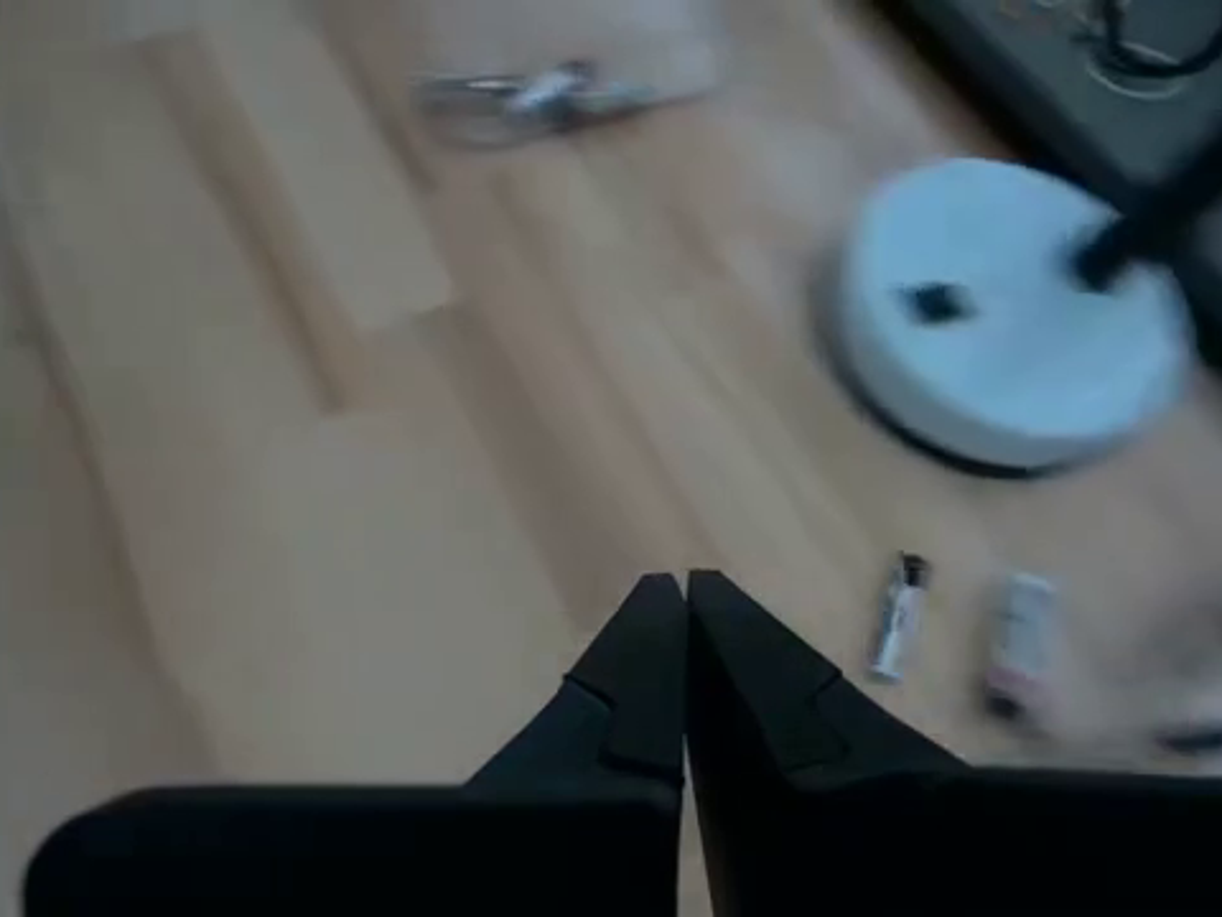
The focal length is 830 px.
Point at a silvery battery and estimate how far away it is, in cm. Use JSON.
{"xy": [1022, 640], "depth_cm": 26.6}
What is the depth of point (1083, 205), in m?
0.317
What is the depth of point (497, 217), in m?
0.323
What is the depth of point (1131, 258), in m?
0.286
